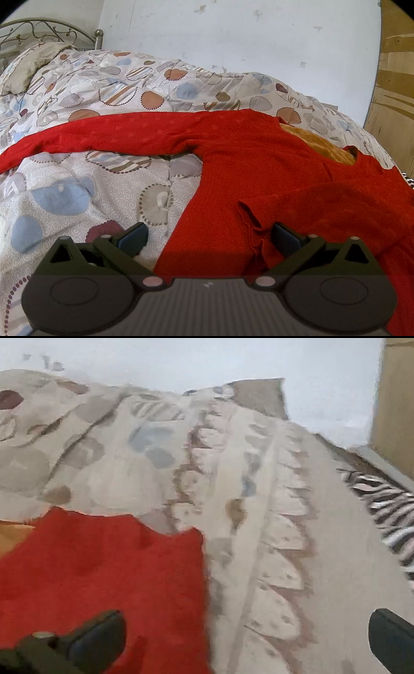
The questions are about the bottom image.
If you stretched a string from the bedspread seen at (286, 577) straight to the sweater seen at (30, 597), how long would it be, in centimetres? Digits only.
18.0
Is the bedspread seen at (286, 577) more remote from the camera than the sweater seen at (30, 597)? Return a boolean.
true
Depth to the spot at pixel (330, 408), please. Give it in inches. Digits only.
49.3
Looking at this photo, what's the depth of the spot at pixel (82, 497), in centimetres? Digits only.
37.1
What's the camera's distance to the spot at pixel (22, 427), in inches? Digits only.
17.8
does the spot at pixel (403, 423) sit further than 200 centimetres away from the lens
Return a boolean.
false
